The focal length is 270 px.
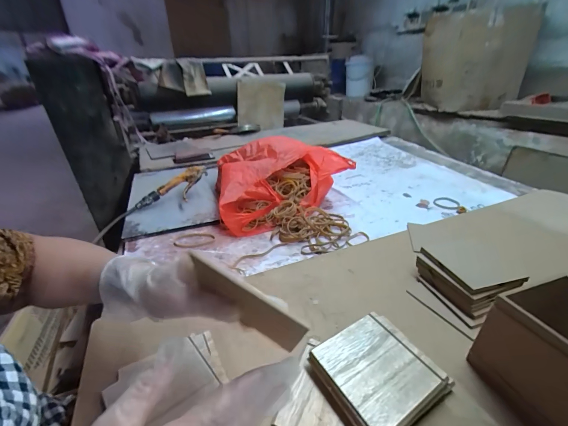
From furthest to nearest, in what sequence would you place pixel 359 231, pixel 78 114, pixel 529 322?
1. pixel 78 114
2. pixel 359 231
3. pixel 529 322

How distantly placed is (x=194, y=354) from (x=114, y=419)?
16.3 centimetres

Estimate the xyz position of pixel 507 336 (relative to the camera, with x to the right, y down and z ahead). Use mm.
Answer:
(236, 131, 283)

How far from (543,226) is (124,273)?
0.881m

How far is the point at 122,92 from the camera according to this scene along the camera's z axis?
117.1 centimetres

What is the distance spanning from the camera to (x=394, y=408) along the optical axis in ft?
0.863

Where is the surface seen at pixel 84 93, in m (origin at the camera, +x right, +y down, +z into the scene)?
(-0.707, -0.424, 0.948)

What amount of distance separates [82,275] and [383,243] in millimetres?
500

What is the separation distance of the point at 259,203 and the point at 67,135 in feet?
2.877

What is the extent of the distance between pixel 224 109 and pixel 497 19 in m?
1.549

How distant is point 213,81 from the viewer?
4.176ft

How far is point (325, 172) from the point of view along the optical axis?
66.5cm

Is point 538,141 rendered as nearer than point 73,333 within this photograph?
No

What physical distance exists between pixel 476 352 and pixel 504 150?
1.688 metres

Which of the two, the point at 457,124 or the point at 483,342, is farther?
the point at 457,124

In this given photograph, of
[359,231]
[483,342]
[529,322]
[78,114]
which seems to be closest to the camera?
[529,322]

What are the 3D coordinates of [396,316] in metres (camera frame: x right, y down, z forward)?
(0.165, 0.152, 0.393)

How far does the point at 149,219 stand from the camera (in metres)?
0.619

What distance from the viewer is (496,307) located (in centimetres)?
28.6

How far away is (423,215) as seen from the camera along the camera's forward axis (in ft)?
2.151

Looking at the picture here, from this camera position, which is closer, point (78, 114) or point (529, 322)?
point (529, 322)

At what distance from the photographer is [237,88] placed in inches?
49.45

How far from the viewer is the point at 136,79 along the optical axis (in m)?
1.117
